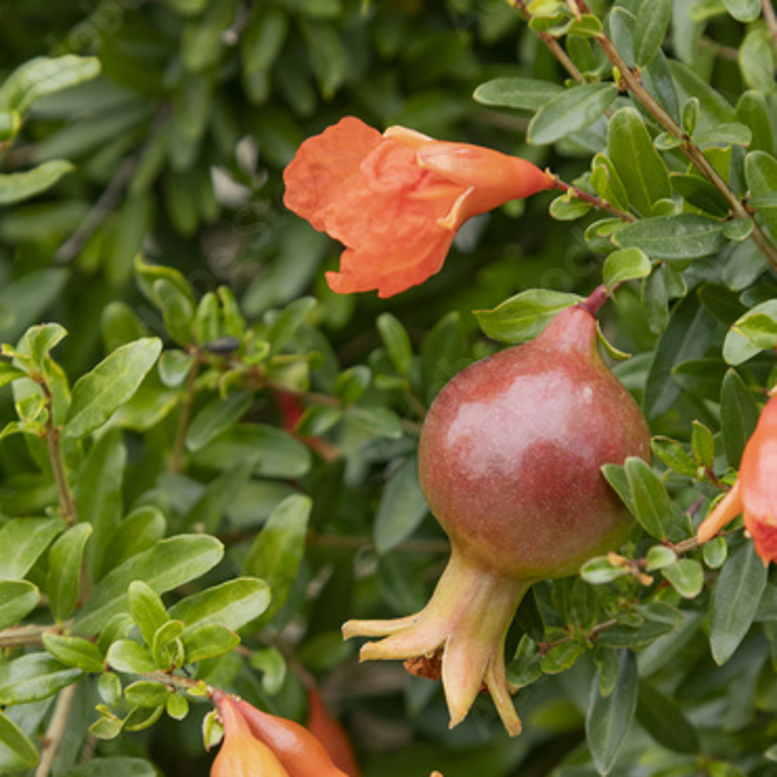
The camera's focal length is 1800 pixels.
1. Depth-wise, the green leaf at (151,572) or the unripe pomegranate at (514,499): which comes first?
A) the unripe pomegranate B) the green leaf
A
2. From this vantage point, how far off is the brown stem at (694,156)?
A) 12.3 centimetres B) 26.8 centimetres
B
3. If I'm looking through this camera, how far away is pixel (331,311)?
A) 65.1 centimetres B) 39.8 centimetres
B
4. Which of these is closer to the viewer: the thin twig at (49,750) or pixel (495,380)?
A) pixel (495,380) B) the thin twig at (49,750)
A
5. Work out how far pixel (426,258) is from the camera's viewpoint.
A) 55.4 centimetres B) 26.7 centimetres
B
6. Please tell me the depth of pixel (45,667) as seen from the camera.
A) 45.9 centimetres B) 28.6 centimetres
B
